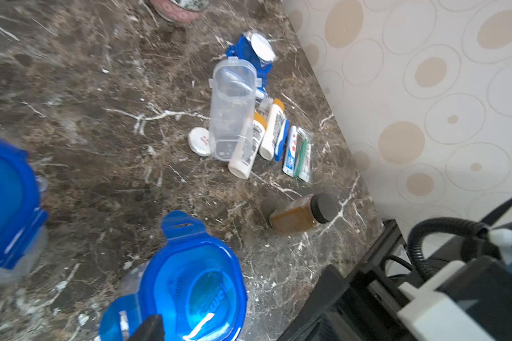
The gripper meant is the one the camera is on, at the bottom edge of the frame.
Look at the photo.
**Question:** Measure how far the toothpaste tube at (291, 141) is from the gripper's fingertips. I need it in mm.
**Answer:** 439 mm

**Question:** Compute the distance along the gripper's forward axis from the finger tips to the brown jar. I need it in mm.
**Answer:** 238 mm

**Question:** How far do the fingertips need to slide left or right to match up with the brown jar? I need it in mm.
**Answer:** Right by 107 mm

